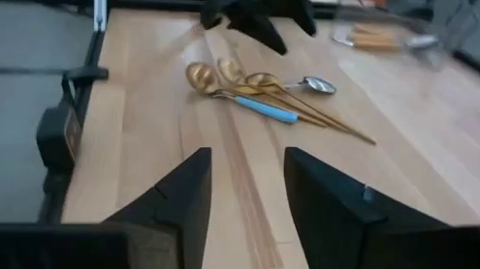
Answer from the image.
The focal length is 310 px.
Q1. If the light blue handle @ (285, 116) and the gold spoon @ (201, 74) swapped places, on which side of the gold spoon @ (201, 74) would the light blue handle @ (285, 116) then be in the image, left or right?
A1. Left

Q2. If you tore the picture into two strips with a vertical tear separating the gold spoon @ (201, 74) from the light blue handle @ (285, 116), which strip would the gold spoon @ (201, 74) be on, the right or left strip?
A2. Left

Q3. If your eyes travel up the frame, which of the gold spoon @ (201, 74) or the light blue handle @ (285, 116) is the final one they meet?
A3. The gold spoon

